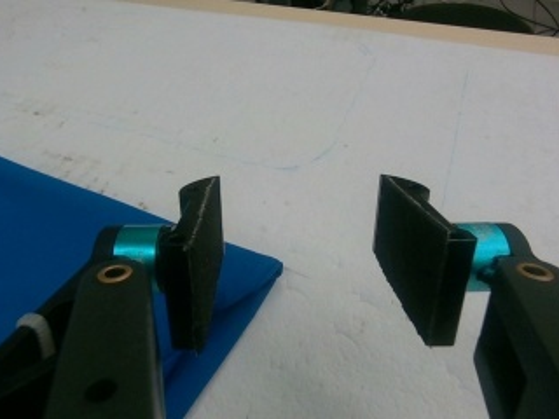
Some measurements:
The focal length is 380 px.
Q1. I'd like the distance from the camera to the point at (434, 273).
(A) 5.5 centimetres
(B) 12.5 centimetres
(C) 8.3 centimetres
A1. C

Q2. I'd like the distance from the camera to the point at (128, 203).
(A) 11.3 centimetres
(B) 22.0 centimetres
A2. B

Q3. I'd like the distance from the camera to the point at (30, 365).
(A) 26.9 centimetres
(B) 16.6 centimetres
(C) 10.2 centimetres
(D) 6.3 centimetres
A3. D

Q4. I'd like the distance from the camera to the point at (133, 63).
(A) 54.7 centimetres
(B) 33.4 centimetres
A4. B

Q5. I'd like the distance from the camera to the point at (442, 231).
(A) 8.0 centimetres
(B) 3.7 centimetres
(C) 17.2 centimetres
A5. A

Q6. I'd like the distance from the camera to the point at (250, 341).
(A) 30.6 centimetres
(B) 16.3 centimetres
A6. B

